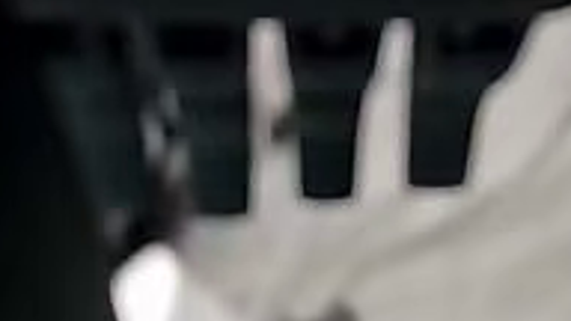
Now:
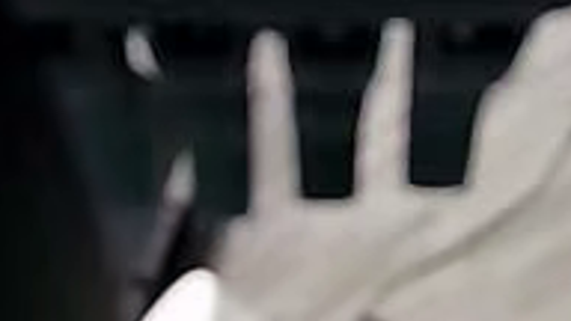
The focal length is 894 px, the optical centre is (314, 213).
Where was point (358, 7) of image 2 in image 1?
on the gripper
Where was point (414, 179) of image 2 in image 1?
on the gripper
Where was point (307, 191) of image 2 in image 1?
on the gripper
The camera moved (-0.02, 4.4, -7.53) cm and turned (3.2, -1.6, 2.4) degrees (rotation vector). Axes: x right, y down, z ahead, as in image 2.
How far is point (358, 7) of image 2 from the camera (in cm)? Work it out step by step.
Same point in image 1: it moves with the camera, so can't triangulate
Depth ≈ 7.7 cm
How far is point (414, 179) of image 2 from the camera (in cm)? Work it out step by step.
Same point in image 1: it moves with the camera, so can't triangulate
Depth ≈ 12.2 cm
